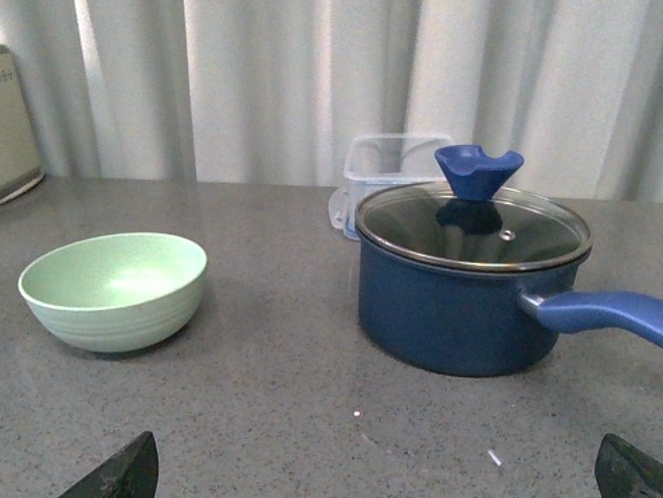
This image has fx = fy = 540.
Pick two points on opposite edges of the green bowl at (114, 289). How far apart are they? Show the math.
Real span ≈ 12.3 cm
Edge pixels: (24, 300), (206, 286)
Span in the image = √((206 − 24)² + (300 − 286)²) = 183 px
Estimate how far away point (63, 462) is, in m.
0.310
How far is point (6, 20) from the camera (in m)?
0.704
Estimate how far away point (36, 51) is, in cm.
73.4
